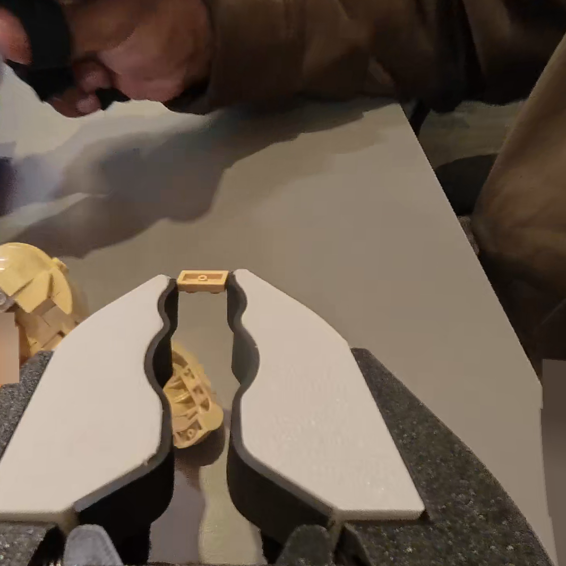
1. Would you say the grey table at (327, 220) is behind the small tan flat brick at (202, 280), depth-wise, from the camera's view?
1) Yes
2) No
1
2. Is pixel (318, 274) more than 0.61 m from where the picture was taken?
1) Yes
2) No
2
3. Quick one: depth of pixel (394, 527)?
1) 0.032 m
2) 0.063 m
2
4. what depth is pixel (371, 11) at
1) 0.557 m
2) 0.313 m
2
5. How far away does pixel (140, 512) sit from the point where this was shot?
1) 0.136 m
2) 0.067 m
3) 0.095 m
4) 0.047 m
2
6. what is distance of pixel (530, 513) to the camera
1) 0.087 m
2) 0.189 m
2
